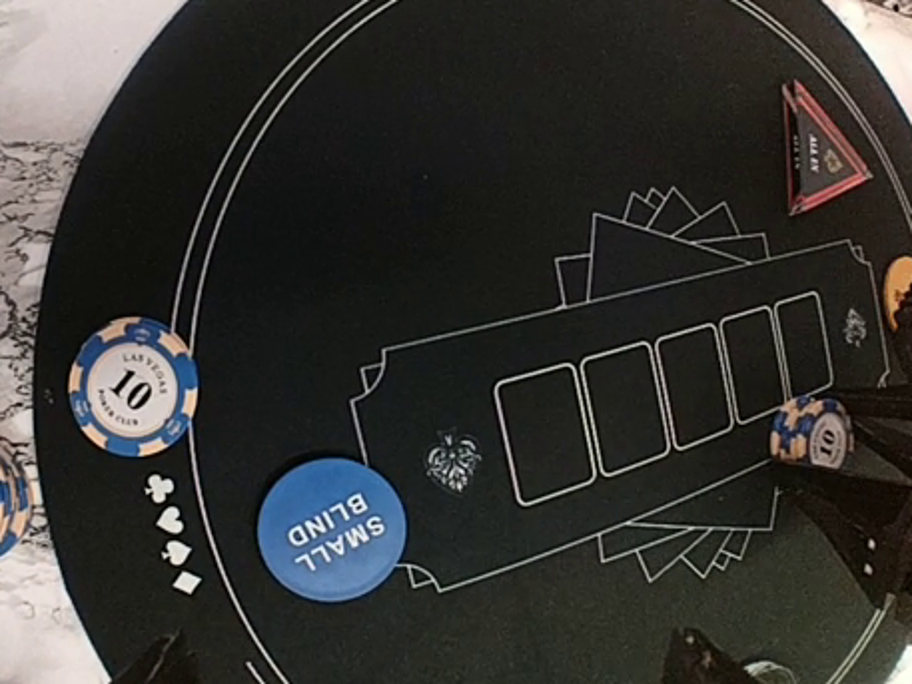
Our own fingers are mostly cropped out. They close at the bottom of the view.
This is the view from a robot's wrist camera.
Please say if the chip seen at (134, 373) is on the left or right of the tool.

left

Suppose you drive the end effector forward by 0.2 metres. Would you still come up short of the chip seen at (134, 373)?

no

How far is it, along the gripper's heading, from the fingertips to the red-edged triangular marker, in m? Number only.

0.231

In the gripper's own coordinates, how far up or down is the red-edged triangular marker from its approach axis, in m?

up by 0.039

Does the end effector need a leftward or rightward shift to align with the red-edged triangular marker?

right

